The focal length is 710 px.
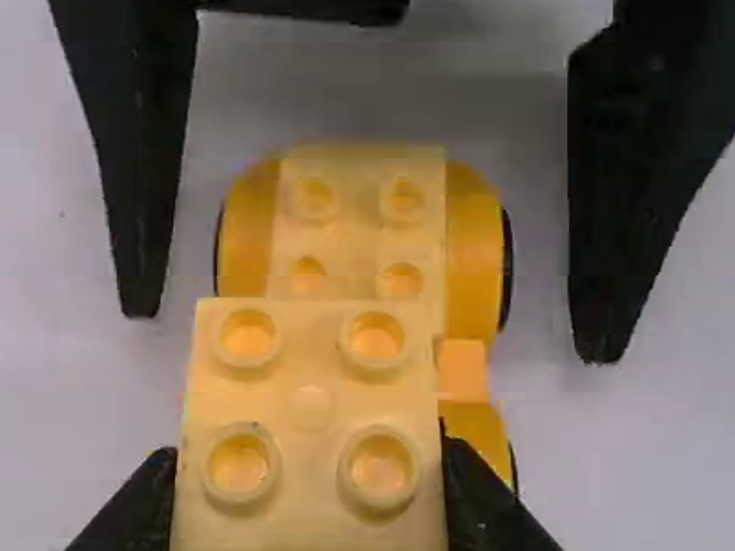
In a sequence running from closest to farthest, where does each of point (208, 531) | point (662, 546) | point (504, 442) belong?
1. point (208, 531)
2. point (504, 442)
3. point (662, 546)

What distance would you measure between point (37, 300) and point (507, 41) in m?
0.14

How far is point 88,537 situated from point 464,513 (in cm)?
3.8

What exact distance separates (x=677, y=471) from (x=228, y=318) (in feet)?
0.35

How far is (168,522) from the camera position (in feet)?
0.26

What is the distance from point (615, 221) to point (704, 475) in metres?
0.06

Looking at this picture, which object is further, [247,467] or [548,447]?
[548,447]

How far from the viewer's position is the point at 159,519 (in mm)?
75

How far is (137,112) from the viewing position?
4.84 inches

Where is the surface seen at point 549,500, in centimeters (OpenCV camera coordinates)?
(3.7, 4.6, 15.2)

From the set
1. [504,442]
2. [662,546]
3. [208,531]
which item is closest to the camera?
[208,531]

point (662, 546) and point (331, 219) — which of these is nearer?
point (331, 219)

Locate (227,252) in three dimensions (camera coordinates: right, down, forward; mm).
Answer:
(-27, -4, 134)

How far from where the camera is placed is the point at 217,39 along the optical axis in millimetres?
199

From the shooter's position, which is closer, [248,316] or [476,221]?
[248,316]

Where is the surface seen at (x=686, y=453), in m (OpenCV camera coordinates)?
(0.066, 0.037, 0.156)

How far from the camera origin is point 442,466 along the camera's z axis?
0.291 ft

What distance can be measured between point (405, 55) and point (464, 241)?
0.279 feet

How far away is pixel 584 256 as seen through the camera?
0.15 m

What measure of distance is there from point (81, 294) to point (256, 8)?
0.08m

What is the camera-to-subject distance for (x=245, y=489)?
3.34 inches

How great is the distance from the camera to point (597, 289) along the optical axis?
0.484 ft

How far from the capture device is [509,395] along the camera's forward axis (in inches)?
6.31
